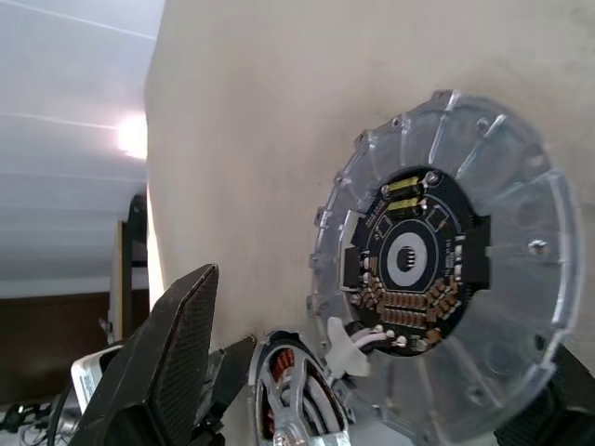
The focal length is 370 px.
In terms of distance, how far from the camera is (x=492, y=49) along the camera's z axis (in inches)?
4.26

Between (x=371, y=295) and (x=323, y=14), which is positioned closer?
(x=371, y=295)

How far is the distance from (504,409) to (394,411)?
0.082 ft

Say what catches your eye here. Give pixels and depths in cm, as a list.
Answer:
- lid (438, 260): 8.8 cm

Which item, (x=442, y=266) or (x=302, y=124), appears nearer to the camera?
(x=442, y=266)

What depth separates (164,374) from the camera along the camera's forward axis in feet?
0.21

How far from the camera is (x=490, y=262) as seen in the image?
0.07 m

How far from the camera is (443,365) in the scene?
7.5 centimetres

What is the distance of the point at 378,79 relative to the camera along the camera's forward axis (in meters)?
0.15

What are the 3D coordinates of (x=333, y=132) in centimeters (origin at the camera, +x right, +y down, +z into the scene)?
(2.0, -4.3, 17.7)

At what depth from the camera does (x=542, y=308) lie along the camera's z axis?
2.39 inches

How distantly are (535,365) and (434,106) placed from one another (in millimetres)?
57

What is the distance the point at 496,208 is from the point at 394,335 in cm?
4.0

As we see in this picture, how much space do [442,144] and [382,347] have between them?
0.05 m

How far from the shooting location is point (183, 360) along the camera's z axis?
74 mm

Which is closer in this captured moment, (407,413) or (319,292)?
(407,413)

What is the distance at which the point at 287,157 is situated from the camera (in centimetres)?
21.7

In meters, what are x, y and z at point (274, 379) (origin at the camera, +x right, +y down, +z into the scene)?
(-0.008, 0.071, 0.165)
